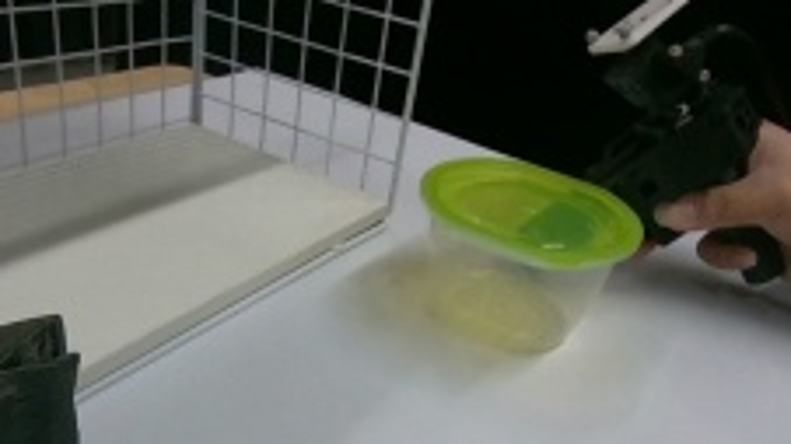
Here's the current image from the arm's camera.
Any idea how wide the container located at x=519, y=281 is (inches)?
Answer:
3.2 in
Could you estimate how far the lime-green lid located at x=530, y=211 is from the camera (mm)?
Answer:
385 mm
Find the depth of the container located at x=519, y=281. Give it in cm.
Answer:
34.5 cm
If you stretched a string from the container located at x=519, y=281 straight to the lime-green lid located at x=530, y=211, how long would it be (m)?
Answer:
0.057 m
